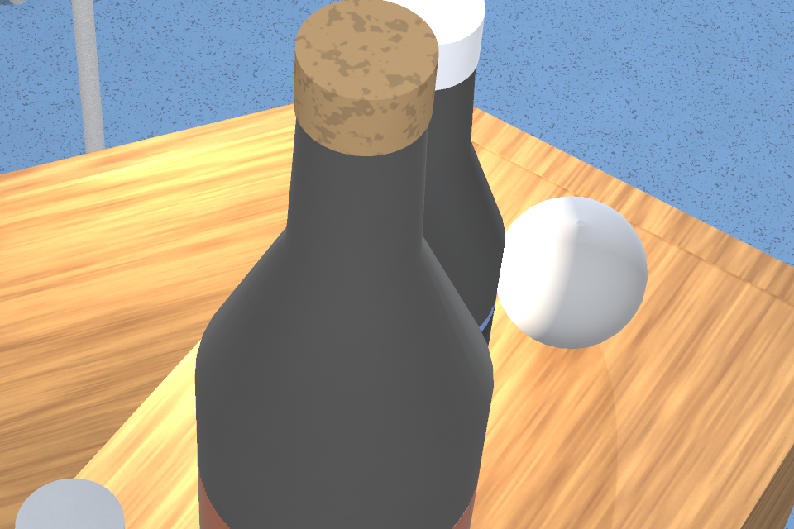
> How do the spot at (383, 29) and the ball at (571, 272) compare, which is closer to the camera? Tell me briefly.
Looks like the spot at (383, 29).
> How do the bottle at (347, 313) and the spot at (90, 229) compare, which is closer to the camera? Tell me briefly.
Looks like the bottle at (347, 313).
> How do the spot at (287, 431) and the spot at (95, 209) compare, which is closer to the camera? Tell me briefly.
Looks like the spot at (287, 431).
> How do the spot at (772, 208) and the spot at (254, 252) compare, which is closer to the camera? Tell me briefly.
Looks like the spot at (254, 252).
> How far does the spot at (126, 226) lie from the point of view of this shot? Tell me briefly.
80.5 cm.
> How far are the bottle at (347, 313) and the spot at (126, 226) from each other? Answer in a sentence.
The distance is about 37.4 cm.
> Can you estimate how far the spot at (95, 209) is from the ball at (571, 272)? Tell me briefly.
Best guess: 21.0 cm.
